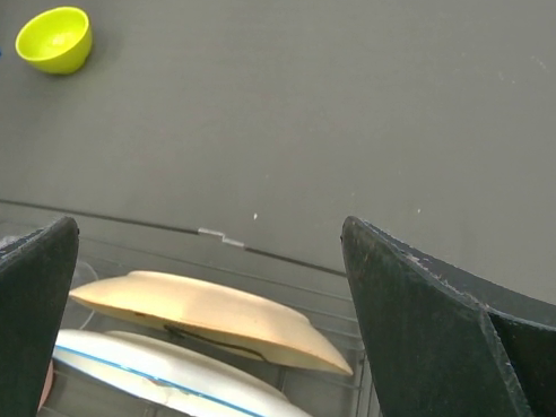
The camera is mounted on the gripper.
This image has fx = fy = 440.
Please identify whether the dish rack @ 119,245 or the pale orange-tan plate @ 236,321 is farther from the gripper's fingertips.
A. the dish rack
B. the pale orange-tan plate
A
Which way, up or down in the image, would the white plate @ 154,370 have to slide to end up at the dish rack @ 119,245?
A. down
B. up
B
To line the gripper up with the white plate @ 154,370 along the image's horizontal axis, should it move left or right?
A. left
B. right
A
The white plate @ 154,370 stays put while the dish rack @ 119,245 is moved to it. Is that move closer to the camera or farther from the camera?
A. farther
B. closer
B
